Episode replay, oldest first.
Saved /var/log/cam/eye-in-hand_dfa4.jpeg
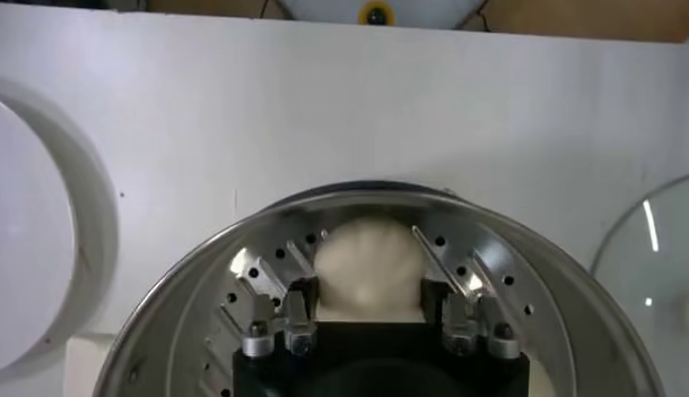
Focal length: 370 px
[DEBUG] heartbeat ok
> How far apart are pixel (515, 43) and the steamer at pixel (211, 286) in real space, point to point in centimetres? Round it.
37 centimetres
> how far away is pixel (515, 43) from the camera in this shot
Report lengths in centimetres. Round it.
38 centimetres
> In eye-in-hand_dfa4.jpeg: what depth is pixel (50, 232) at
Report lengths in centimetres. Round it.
39 centimetres
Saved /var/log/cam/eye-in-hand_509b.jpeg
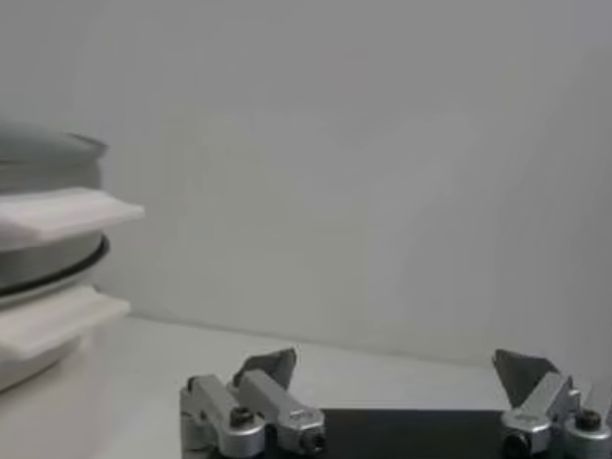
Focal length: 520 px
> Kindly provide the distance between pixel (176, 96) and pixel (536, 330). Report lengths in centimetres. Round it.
48 centimetres
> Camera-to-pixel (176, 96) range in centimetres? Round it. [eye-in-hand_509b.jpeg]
61 centimetres
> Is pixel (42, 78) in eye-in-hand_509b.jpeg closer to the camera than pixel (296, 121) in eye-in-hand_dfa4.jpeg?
no
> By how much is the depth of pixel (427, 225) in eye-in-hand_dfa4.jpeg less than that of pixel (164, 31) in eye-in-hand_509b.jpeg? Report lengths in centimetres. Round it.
34 centimetres
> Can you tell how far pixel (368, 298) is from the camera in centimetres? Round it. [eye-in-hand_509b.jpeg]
57 centimetres
